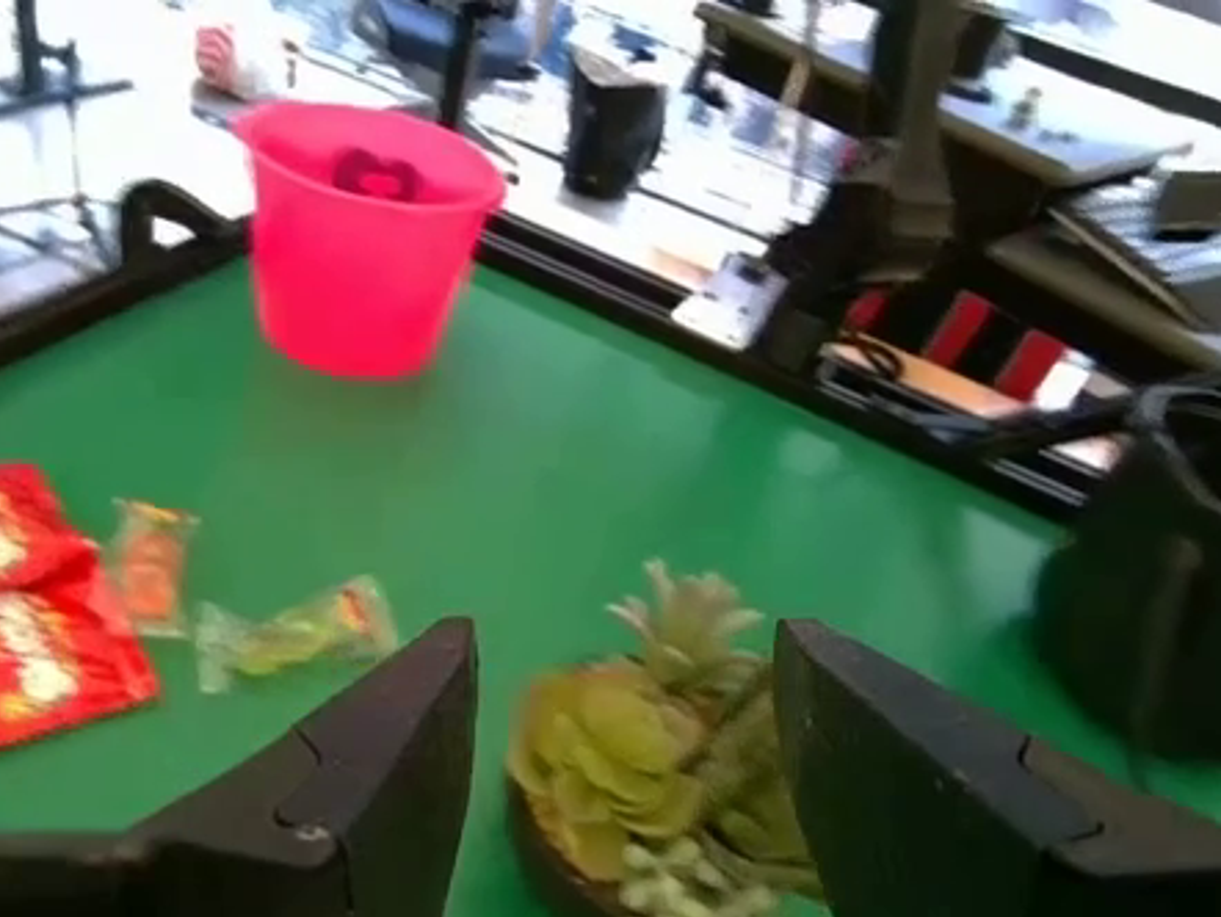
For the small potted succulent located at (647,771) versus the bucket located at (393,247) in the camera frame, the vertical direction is down.
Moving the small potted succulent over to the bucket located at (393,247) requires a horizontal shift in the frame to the left.
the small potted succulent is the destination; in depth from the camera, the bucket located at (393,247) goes closer
